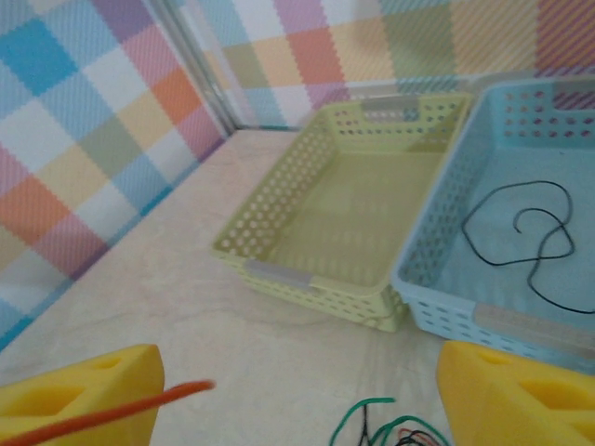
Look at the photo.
Prompt: Scanning the photo from its right edge to its left, does the centre come before or after the blue basket at (x=530, y=129)?
Response: after

Prompt: If the left half of the photo were blacked out, could you still see the part of the blue basket at (x=530, y=129)?
Response: yes

